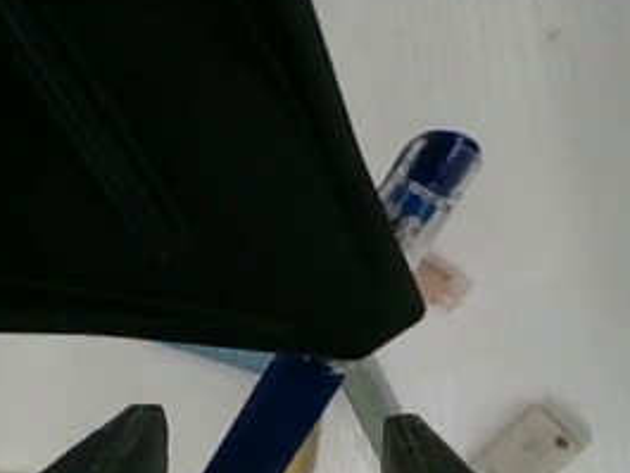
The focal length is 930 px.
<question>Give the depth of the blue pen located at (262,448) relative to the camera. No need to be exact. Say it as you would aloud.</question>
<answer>One hundred thirty-one millimetres</answer>
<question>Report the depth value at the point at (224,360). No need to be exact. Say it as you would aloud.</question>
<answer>Three hundred forty-two millimetres</answer>
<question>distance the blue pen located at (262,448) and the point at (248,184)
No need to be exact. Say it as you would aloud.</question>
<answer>Forty-six millimetres</answer>
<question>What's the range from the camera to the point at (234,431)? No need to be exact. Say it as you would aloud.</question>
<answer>One hundred thirty-four millimetres</answer>
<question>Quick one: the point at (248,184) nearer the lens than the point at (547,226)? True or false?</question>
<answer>True</answer>
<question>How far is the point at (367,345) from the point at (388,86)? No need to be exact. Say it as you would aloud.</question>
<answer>Two hundred twenty-six millimetres</answer>
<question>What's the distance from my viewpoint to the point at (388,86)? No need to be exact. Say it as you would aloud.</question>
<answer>Three hundred thirty-four millimetres</answer>
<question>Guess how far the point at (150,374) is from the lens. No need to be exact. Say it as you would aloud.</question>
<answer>Three hundred fifty-three millimetres</answer>
